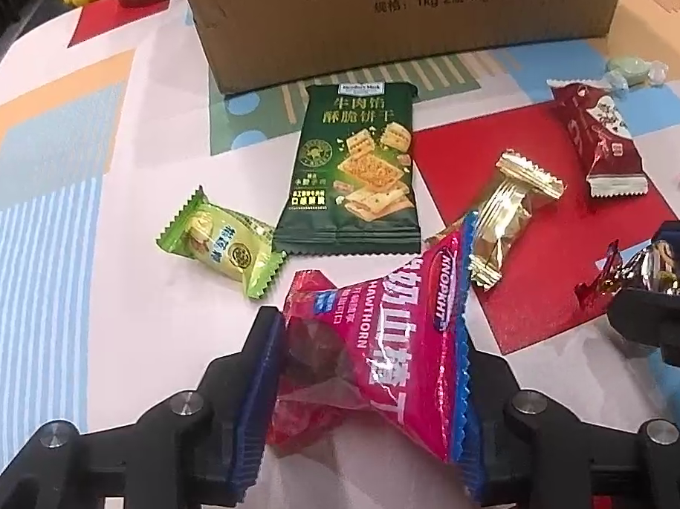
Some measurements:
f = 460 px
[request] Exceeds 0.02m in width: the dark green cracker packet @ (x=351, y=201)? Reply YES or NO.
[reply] YES.
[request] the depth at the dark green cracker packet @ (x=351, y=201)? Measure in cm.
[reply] About 16.6cm.
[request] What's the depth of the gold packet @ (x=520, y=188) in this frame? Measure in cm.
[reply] About 15.9cm.
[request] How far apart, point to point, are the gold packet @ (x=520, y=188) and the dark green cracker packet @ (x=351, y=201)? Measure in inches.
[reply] About 2.4in.
